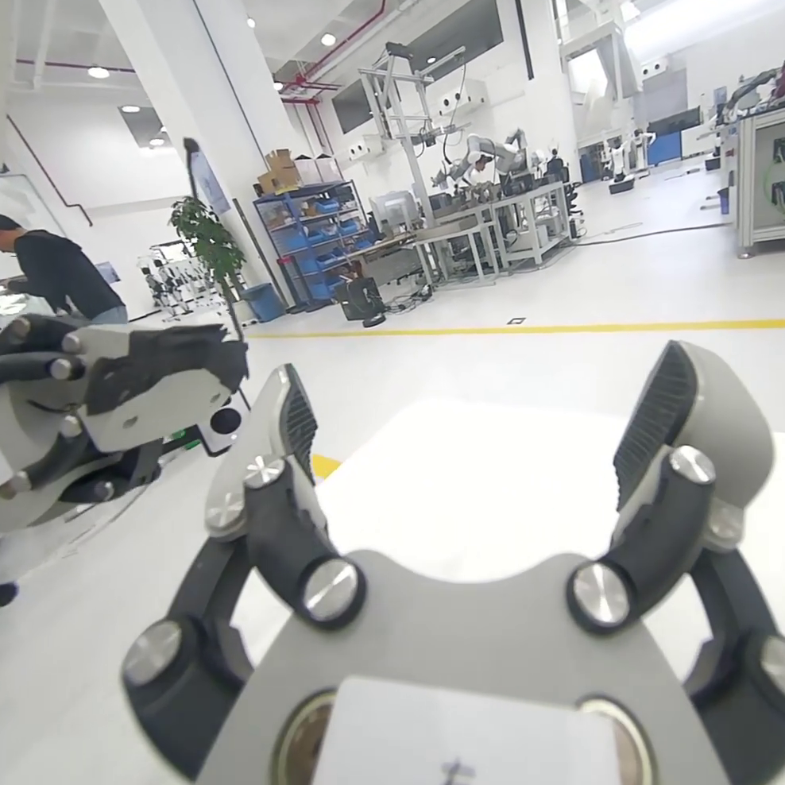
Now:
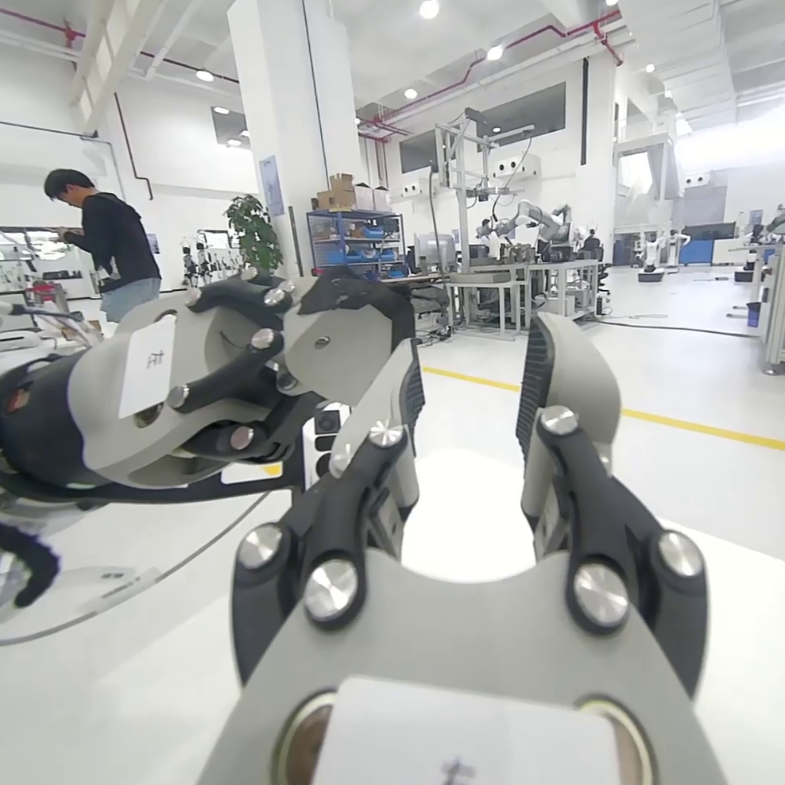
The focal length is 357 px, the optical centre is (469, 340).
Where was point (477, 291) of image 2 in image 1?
[449, 243]
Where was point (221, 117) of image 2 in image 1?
[133, 117]
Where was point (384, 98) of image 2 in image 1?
[300, 52]
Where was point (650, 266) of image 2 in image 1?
[619, 175]
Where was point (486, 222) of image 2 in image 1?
[440, 167]
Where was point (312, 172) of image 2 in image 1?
[245, 155]
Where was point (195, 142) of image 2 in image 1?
[114, 152]
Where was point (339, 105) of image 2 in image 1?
[251, 71]
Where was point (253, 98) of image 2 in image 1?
[156, 86]
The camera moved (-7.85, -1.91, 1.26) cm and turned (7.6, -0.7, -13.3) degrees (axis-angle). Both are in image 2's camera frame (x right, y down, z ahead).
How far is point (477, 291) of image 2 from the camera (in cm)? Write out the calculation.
Match in image 1: (449, 243)
Lens distortion: small
Without the rotation = (449, 243) rotated by (-7.6, 0.7, 13.3) degrees = (471, 291)
Disparity in x = 471 - 477 = -6 px, too small to triangulate
Depth by eye ≈ 440.1 cm
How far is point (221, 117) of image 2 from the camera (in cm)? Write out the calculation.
Match in image 1: (133, 117)
Lens distortion: small
Without the rotation = (133, 117) rotated by (-7.6, 0.7, 13.3) degrees = (217, 117)
Disparity in x = 217 - 221 = -4 px, too small to triangulate
Depth by eye ≈ 564.1 cm
